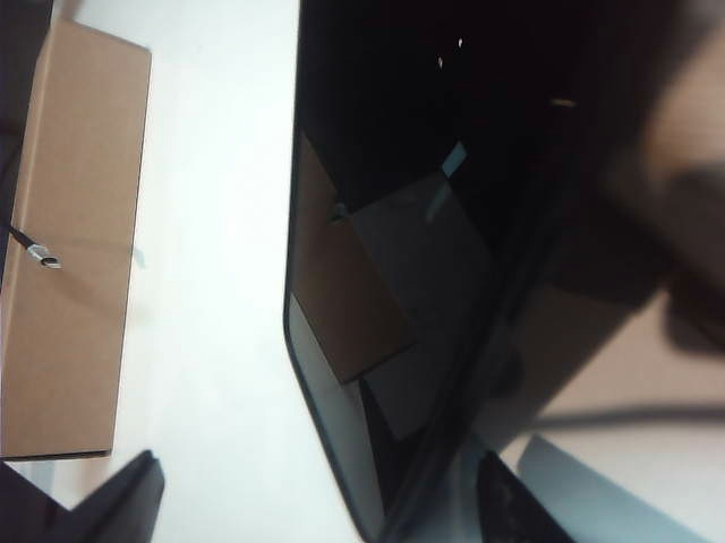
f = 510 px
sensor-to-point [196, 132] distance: 304 mm
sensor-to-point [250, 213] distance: 237 mm
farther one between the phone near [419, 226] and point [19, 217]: Point [19, 217]
